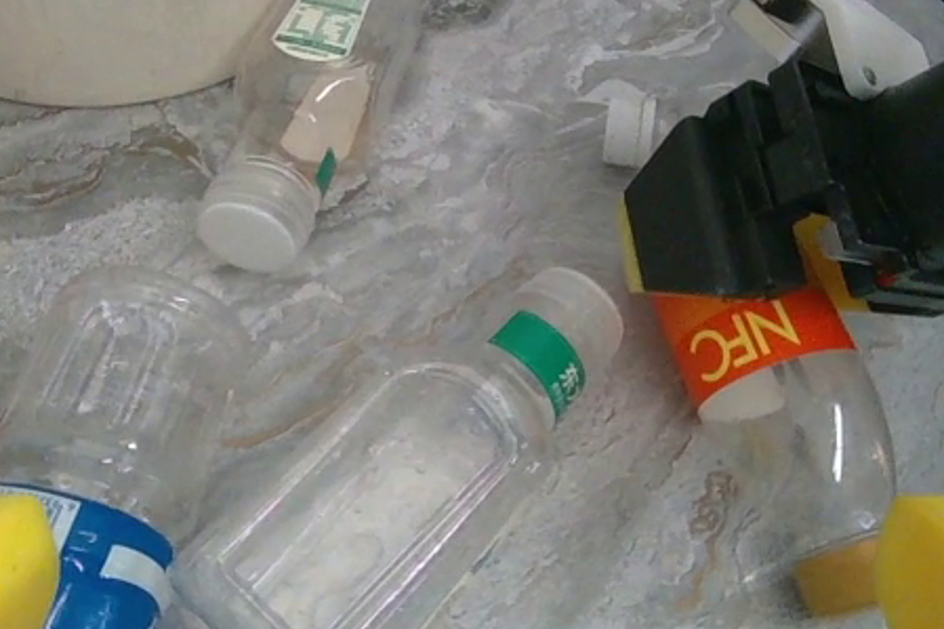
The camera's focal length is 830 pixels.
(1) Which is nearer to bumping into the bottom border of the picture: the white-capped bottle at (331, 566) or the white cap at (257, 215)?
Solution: the white-capped bottle
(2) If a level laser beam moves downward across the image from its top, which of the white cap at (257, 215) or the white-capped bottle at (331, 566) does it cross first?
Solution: the white cap
